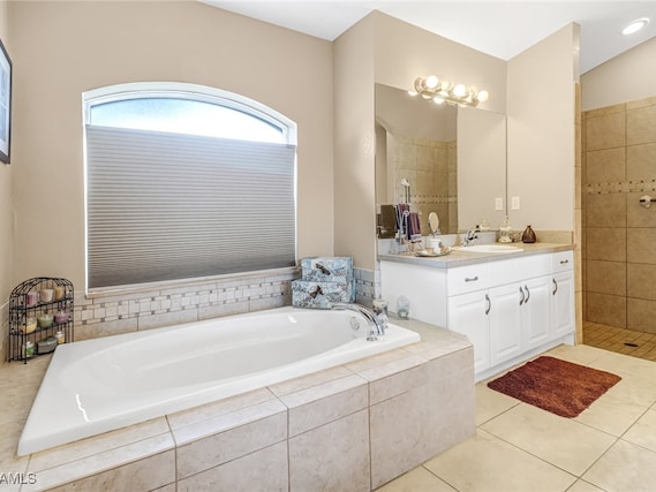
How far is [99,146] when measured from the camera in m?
2.02

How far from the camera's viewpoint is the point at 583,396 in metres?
2.20

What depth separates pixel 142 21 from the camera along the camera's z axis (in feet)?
6.83

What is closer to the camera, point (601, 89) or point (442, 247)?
point (442, 247)

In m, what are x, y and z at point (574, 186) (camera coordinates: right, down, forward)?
(2.00, -0.49, 2.92)

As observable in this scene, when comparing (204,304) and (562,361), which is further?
(562,361)

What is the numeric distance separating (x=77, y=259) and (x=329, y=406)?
1.61 metres

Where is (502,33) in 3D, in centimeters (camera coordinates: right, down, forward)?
(142, -173, 292)

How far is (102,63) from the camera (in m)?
1.99

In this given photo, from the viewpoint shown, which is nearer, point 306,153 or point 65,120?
point 65,120

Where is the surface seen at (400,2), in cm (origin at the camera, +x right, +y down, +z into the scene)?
(48, -162, 238)

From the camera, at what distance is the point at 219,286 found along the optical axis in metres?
2.35

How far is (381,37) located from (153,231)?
6.50 ft

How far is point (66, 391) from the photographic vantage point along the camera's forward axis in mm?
1362

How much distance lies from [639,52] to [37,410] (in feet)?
16.2

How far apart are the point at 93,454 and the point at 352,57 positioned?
105 inches

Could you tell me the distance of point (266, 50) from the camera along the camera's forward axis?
2504 mm

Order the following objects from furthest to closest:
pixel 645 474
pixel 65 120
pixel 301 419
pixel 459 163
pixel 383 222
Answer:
pixel 459 163, pixel 383 222, pixel 65 120, pixel 645 474, pixel 301 419

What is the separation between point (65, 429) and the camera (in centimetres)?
107

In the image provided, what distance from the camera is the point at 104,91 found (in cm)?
202

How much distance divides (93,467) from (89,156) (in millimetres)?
1663

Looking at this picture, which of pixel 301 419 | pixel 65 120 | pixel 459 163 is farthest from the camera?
pixel 459 163

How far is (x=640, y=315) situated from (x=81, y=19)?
4.90 meters
